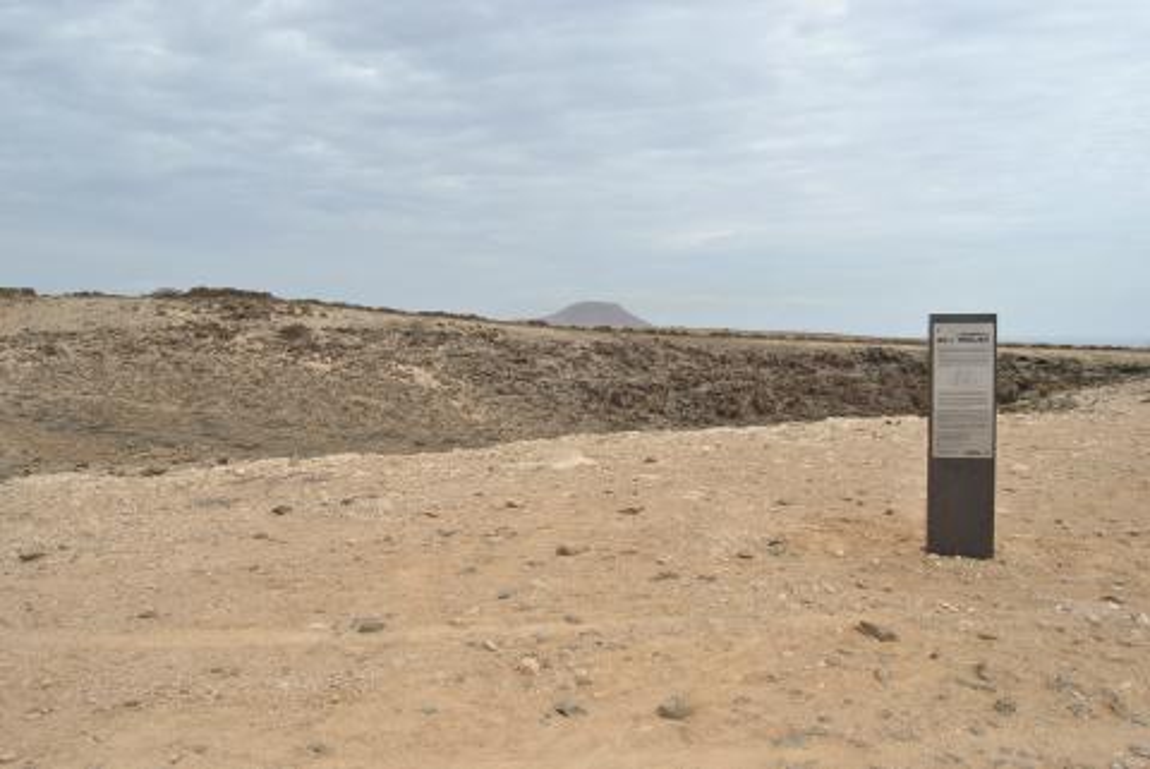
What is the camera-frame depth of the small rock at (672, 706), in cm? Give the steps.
Opposite edges: (655, 709), (695, 709)
Physical span across the line of sight ≈ 16.9 cm
Apparent span = 695 - 655 = 40 px
Focal length ≈ 1120 px
Distance = focal length × physical span / apparent span = 1120 × 16.9 / 40 = 473.2 cm
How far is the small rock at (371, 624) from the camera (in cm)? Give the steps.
Opposite edges: (352, 626), (386, 624)
Physical span across the line of sight ≈ 17.7 cm
Apparent span = √((386 - 352)² + (626 - 624)²) = 34 px
Distance = focal length × physical span / apparent span = 1120 × 17.7 / 34 = 583.1 cm
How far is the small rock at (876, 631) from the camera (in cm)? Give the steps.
Opposite edges: (855, 624), (898, 639)
Physical span across the line of sight ≈ 22.3 cm
Apparent span = √((898 - 855)² + (639 - 624)²) = 46 px
Distance = focal length × physical span / apparent span = 1120 × 22.3 / 46 = 543.0 cm
